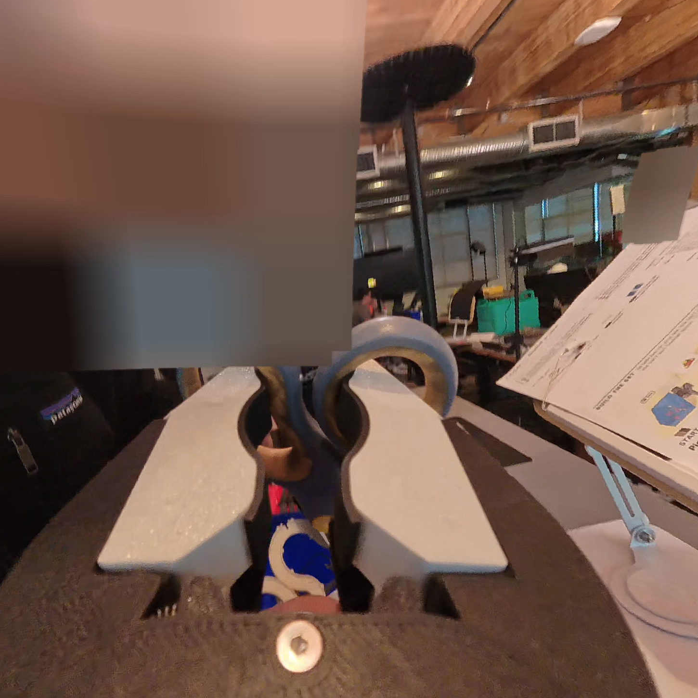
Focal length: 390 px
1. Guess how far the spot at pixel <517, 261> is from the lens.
~2.528 meters
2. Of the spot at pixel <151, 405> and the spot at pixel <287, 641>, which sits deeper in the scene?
the spot at pixel <151, 405>
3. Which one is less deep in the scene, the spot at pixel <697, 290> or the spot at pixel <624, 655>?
the spot at pixel <624, 655>
